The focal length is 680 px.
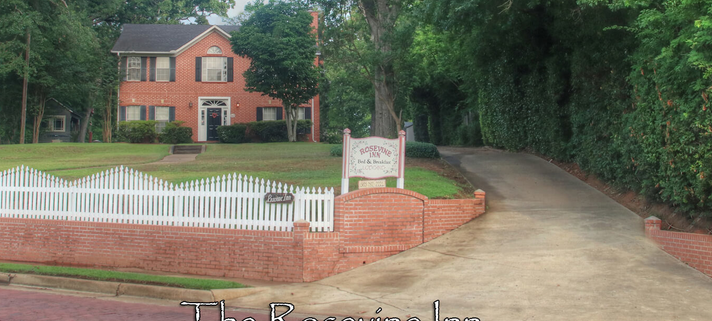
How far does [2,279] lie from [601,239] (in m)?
10.5

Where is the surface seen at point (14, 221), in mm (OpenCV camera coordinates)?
(-7160, 1275, 14150)

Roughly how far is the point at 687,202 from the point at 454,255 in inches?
161

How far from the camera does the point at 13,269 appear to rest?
39.8 ft

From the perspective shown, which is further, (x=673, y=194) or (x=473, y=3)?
(x=473, y=3)

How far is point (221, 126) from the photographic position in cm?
3725

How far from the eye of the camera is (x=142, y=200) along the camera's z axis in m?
12.8

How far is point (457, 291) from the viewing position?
990 centimetres

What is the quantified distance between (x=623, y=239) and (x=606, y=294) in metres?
2.84

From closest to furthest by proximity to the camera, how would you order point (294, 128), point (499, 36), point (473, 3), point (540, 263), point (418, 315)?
point (418, 315), point (540, 263), point (473, 3), point (499, 36), point (294, 128)

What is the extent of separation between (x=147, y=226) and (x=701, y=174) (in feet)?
31.5

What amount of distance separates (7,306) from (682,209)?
35.9 ft

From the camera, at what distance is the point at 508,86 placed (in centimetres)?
2308

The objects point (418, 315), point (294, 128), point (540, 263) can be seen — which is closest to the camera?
point (418, 315)

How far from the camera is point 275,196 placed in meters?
11.6

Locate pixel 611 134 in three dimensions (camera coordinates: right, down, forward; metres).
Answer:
(5.66, -0.58, 15.08)

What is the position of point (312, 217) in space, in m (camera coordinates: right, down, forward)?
(-0.74, 0.97, 11.57)

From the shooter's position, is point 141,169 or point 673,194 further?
point 141,169

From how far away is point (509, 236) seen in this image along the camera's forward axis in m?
12.4

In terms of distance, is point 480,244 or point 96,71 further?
point 96,71

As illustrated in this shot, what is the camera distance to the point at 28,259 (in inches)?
546

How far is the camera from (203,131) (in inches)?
1540

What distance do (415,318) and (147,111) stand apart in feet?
108
